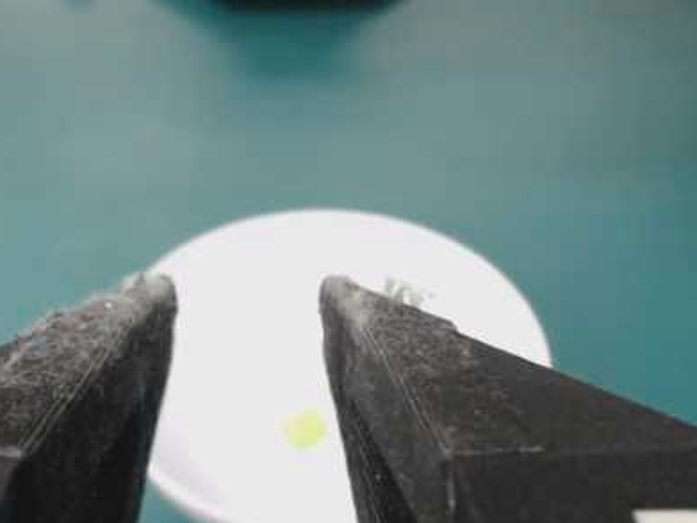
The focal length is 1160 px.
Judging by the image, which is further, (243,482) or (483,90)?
(483,90)

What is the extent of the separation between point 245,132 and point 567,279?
19.4 cm

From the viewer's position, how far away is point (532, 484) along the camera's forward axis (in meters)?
0.086

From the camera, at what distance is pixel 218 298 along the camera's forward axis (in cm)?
44.6

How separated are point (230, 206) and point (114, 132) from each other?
94 mm

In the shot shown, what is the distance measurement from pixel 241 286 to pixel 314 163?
165 millimetres

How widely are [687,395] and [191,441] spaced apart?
0.207 metres

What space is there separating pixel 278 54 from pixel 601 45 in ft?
0.631

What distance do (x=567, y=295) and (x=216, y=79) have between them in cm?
25.2

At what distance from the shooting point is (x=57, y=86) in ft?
2.154

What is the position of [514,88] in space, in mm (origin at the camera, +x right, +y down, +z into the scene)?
(93, -98, 663)

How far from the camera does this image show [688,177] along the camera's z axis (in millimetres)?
600

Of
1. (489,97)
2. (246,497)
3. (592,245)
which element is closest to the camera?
(246,497)

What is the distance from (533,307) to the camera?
52.1 cm

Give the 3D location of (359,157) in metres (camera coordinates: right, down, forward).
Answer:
(0.005, -0.054, 0.608)

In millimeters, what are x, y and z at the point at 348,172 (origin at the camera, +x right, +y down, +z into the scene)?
(0, -46, 598)

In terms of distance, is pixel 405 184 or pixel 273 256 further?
pixel 405 184

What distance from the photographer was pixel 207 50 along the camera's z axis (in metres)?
0.691

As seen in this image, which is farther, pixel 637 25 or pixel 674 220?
pixel 637 25

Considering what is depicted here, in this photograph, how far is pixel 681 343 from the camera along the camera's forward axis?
50.7cm

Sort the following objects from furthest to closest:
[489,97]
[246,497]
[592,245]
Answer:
1. [489,97]
2. [592,245]
3. [246,497]

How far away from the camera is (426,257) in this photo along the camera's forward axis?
454 millimetres

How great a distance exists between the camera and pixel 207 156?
60.7 centimetres
